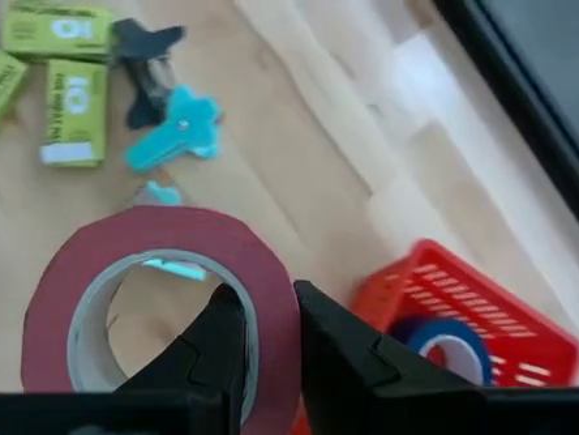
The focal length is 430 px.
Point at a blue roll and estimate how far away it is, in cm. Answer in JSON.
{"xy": [424, 333], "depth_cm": 22.0}
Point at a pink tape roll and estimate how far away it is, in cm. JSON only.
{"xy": [189, 234], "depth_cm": 9.1}
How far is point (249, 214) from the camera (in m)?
0.244
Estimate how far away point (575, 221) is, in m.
0.304
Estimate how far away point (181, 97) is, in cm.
20.2
